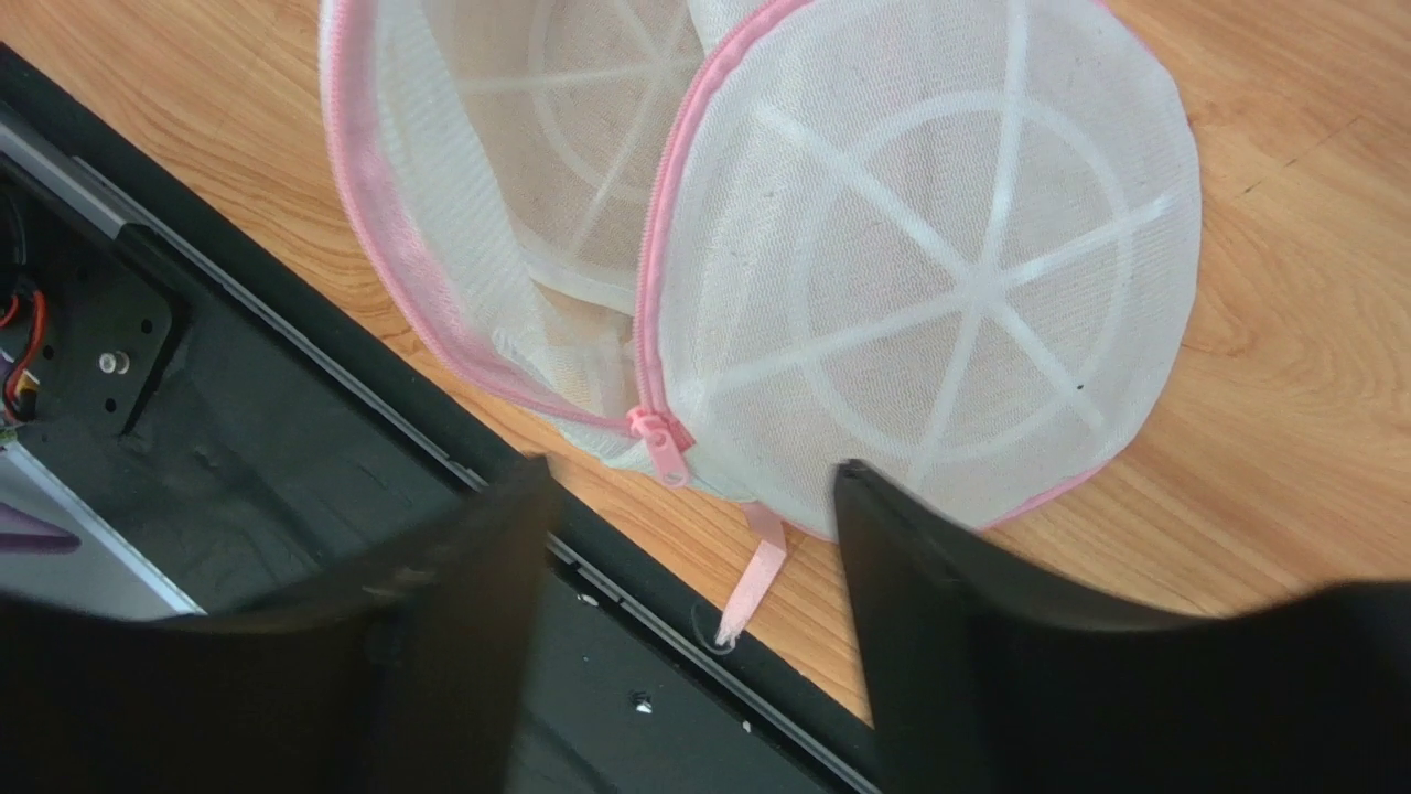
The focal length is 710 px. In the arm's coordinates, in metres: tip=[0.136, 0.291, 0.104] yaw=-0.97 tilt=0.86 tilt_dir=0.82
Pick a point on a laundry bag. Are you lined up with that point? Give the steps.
Laundry bag: pixel (786, 233)
Spot straight below the gripper: (725, 456)
Gap right in the image ≈ 0.017 m
Gap up in the image ≈ 0.054 m
Image right, in the arm's axes = (cos(yaw), sin(yaw)) = (cos(-0.97), sin(-0.97)) = (0.565, -0.825)
Image up, in the arm's axes = (-sin(yaw), cos(yaw)) = (0.825, 0.565)
Move = gap right · image right + gap up · image up = 0.017 · (0.565, -0.825) + 0.054 · (0.825, 0.565) = (0.054, 0.016) m
New position = tip + move = (0.136, 0.291) + (0.054, 0.016) = (0.190, 0.307) m
Distance to move = √(0.054² + 0.016²) = 0.056 m
Lined up (within 0.02 m)? 0.056 ≥ 0.02, so no
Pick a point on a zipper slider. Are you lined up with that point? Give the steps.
Zipper slider: pixel (648, 426)
Spot straight below the gripper: (725, 456)
Gap right in the image ≈ -0.018 m
Gap up in the image ≈ 0.007 m
Image right, in the arm's axes = (cos(yaw), sin(yaw)) = (cos(-0.97), sin(-0.97)) = (0.565, -0.825)
Image up, in the arm's axes = (-sin(yaw), cos(yaw)) = (0.825, 0.565)
Move = gap right · image right + gap up · image up = -0.018 · (0.565, -0.825) + 0.007 · (0.825, 0.565) = (-0.004, 0.019) m
New position = tip + move = (0.136, 0.291) + (-0.004, 0.019) = (0.132, 0.310) m
Distance to move = √((-0.004)² + 0.019²) = 0.019 m
Lined up (within 0.02 m)? 0.019 < 0.02, so yes
